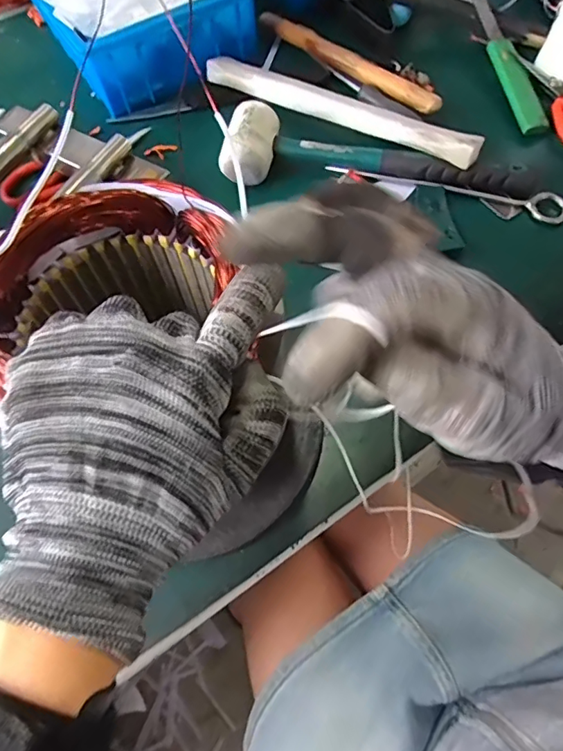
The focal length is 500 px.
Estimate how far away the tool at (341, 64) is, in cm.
53.6
